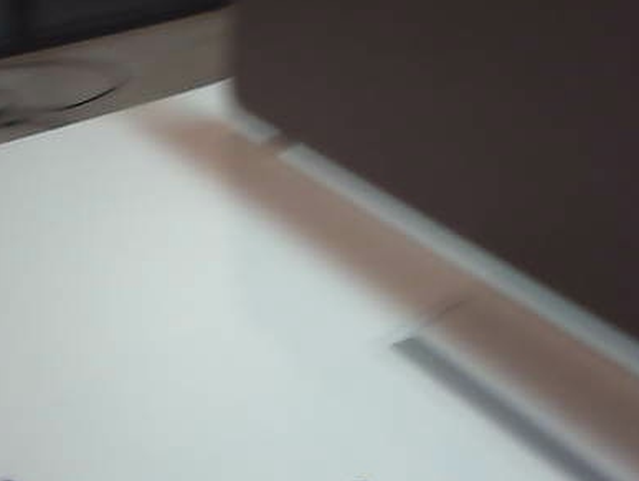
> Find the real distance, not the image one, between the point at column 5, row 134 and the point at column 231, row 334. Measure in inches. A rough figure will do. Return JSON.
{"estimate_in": 81}
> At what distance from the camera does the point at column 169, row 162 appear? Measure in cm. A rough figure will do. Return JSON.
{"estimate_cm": 85}
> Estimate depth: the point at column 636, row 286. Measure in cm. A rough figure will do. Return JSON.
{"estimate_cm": 62}
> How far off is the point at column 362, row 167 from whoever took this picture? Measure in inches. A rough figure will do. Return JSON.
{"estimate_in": 31}
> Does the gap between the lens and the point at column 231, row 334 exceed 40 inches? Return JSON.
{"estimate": false}
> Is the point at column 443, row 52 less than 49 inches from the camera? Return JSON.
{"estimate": true}
